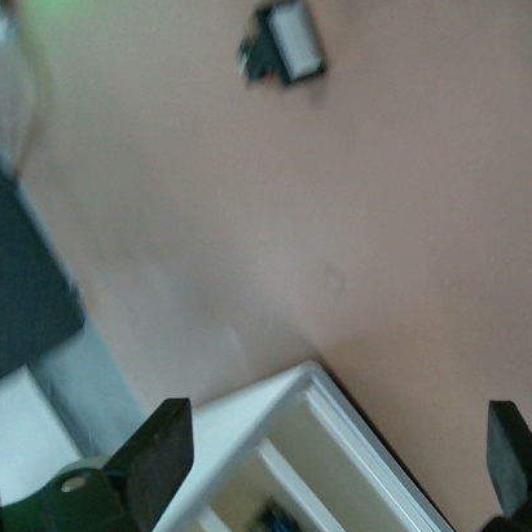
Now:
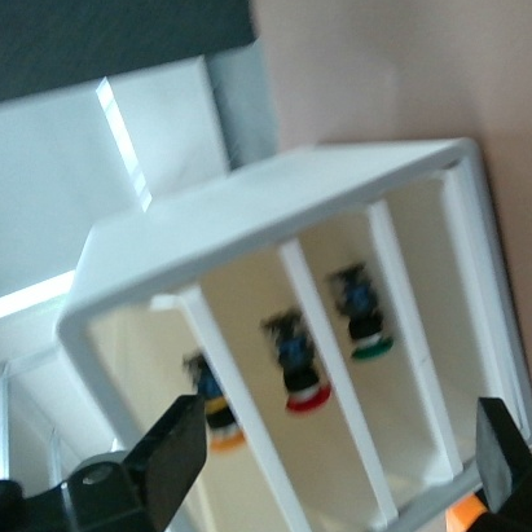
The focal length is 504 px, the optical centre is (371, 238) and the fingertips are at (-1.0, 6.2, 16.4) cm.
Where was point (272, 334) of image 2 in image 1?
out of view
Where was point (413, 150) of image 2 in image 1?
[273, 386]
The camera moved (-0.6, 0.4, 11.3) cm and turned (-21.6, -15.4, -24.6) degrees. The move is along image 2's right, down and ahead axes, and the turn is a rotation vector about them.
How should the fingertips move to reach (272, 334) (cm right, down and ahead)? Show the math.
Same point in image 1: out of view, so can't triangulate
Depth ~ 39.2 cm
Right of the camera = (x - centre x) * depth / focal length = (272 - 371) * 39.2 / 504 = -7.7 cm
Down from the camera = (y - centre y) * depth / focal length = (334 - 238) * 39.2 / 504 = 7.5 cm
From the fingertips = (right, down, depth) - fingertips = (-7.7, 7.5, 39.2) - (-1.0, 6.2, 16.4) = (-6.7, 1.3, 22.8) cm
Between the fingers? no
